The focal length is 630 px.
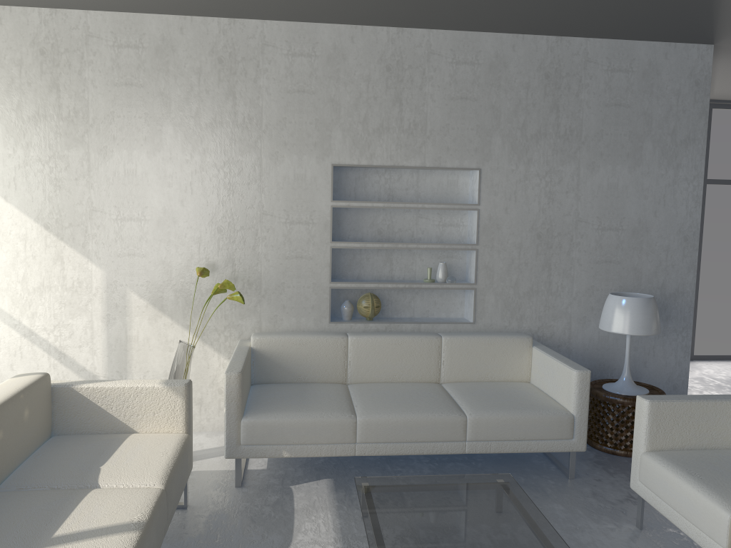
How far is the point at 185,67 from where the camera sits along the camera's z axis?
3.71m

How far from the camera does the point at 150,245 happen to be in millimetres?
3796

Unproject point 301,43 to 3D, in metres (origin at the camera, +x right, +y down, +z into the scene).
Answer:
(-0.38, -1.37, 3.77)

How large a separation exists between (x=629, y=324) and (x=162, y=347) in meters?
2.78

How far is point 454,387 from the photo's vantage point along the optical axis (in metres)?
3.72

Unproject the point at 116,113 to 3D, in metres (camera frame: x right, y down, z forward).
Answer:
(-1.45, -0.94, 3.70)

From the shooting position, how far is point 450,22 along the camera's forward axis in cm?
370

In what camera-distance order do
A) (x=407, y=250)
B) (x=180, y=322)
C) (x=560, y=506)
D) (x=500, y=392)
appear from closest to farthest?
(x=560, y=506) → (x=500, y=392) → (x=180, y=322) → (x=407, y=250)

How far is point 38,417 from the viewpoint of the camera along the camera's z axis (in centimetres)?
264

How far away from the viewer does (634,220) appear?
411cm

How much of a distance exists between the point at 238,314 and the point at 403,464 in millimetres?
1334

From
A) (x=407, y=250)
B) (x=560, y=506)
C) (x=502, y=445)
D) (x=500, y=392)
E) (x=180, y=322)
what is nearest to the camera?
(x=560, y=506)

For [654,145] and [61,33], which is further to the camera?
[654,145]

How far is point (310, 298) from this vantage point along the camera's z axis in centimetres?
393

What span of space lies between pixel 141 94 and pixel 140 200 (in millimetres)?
615

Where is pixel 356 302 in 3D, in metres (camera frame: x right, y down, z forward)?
(-0.06, 0.19, 4.18)

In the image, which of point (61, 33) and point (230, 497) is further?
point (61, 33)

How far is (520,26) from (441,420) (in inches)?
92.0

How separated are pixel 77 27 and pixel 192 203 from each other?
1175 millimetres

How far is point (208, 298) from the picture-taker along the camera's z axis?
140 inches

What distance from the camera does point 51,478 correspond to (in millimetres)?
2354

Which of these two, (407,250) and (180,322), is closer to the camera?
(180,322)

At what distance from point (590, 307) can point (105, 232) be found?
307 cm
